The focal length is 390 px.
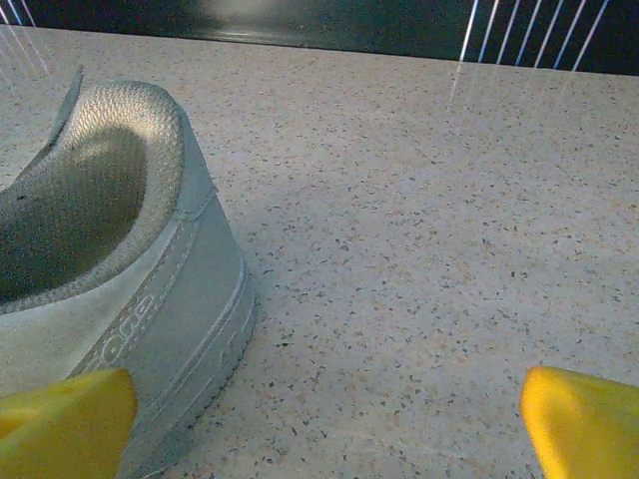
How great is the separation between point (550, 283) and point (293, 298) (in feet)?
0.46

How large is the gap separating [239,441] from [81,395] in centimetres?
9.7

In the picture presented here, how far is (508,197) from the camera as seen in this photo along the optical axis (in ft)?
0.85

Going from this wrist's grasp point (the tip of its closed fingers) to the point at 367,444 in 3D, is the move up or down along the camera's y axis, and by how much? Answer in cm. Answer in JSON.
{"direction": "down", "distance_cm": 4.7}

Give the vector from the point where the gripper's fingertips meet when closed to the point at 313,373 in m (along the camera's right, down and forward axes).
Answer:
(-0.005, 0.025, 0.085)

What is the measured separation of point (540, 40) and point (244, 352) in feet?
1.33

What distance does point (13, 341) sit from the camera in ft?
0.32

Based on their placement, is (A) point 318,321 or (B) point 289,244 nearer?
(A) point 318,321

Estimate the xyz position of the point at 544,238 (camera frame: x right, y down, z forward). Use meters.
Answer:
(0.136, -0.003, 0.235)

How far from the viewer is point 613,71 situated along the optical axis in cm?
38.8

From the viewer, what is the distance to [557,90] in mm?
361

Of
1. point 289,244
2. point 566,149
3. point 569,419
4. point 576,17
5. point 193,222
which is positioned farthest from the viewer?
point 576,17

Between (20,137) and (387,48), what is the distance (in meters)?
0.35

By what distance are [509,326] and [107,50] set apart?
467mm

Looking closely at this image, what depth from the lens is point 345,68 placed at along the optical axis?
1.281ft

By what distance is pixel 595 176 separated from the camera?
276mm

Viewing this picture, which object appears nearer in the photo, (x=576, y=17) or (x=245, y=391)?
(x=245, y=391)

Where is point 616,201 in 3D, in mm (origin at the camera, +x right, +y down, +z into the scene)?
(198, -28, 259)

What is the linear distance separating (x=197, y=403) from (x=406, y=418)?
8.7cm

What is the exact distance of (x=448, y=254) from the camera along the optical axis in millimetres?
226

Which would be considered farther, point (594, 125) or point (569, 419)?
point (594, 125)

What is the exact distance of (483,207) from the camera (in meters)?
0.25

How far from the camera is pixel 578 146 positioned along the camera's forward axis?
30.2 cm

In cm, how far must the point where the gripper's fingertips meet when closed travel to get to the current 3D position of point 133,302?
5.9

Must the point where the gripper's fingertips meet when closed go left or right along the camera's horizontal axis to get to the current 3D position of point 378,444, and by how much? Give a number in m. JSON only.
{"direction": "right", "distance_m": 0.022}

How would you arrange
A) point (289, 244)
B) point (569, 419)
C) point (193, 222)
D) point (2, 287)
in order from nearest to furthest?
1. point (569, 419)
2. point (193, 222)
3. point (2, 287)
4. point (289, 244)

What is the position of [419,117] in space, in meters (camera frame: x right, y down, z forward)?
(0.083, -0.106, 0.328)
